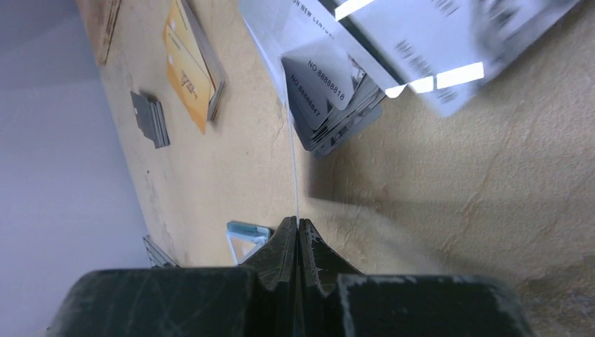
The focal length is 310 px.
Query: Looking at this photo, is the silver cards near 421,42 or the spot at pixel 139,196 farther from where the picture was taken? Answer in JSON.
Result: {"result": "spot at pixel 139,196"}
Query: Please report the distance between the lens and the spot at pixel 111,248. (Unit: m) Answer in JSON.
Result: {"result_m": 0.741}
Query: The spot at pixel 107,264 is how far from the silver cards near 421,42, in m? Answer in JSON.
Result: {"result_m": 0.863}
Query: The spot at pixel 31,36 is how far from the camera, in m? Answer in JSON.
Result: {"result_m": 0.625}
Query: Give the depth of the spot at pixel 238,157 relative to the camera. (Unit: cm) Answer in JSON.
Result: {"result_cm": 24.6}
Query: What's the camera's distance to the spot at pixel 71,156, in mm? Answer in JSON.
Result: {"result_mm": 679}
